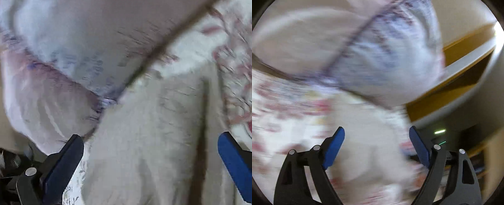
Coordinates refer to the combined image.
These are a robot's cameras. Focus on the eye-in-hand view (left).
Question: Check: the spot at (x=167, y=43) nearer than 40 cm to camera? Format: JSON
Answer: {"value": true}

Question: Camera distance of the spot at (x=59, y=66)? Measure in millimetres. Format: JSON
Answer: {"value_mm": 346}

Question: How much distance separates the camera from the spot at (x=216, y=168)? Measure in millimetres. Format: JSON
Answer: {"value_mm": 129}

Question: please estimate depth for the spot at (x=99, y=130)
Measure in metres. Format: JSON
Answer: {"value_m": 0.435}

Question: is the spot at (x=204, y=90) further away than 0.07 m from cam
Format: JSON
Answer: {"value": true}

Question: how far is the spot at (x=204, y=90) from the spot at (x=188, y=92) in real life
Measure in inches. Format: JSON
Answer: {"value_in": 0.9}

